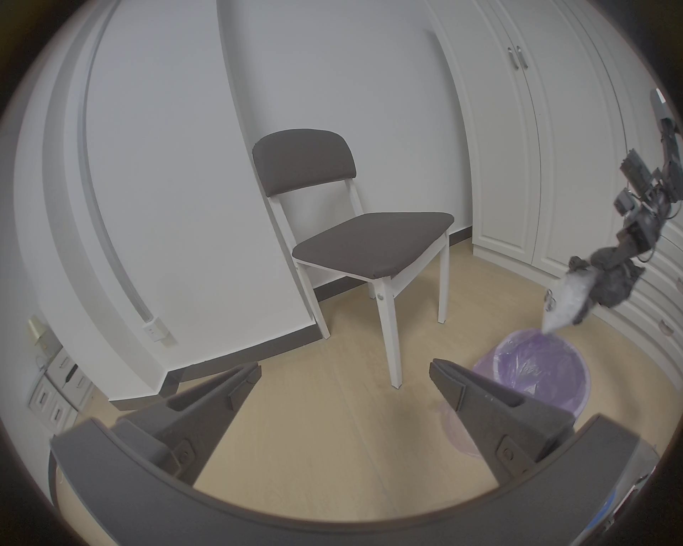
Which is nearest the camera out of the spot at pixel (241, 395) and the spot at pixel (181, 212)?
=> spot at pixel (241, 395)
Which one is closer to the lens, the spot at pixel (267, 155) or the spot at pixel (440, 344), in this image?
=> spot at pixel (267, 155)
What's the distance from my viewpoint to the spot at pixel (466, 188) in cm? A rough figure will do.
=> 108
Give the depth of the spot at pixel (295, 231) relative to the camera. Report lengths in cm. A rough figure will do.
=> 86
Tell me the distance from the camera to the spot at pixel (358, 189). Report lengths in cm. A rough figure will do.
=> 88
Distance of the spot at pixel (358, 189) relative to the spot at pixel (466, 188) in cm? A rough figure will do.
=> 85
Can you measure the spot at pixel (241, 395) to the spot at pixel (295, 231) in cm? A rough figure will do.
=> 84
